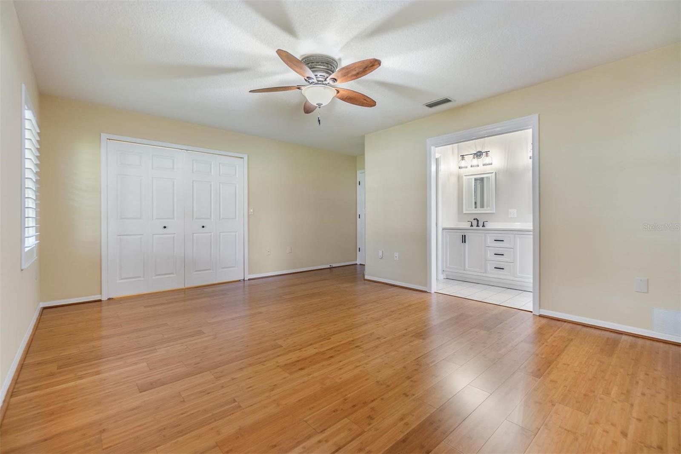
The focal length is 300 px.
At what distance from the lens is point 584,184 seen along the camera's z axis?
292cm

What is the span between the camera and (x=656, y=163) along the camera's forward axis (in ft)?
8.43

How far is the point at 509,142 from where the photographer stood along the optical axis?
4957 millimetres

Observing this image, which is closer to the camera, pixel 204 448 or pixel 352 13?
pixel 204 448

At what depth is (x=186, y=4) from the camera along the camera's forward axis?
202cm

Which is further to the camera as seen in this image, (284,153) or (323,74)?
(284,153)

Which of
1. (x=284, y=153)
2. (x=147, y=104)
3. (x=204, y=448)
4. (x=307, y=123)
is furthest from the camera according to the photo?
(x=284, y=153)

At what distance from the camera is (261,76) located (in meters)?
2.98

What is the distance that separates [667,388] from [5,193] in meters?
4.13

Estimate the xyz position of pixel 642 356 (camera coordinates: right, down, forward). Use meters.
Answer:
(2.26, 0.97, 2.26)

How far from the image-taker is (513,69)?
2.86 m

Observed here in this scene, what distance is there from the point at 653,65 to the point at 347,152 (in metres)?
4.67

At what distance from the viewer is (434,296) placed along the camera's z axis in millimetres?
4027

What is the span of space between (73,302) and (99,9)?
333cm

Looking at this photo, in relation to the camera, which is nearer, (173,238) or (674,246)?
(674,246)

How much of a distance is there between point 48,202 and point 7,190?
7.13 feet

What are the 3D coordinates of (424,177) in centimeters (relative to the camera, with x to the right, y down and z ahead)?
(119, -70, 428)

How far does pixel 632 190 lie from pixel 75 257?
19.6 feet

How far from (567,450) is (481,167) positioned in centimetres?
466

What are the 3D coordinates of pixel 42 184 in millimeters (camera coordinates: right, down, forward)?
(-3434, -488, 3469)

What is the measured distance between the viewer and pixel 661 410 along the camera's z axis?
161 centimetres

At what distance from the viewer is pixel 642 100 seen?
263 cm

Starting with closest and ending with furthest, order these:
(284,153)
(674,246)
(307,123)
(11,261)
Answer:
(11,261), (674,246), (307,123), (284,153)
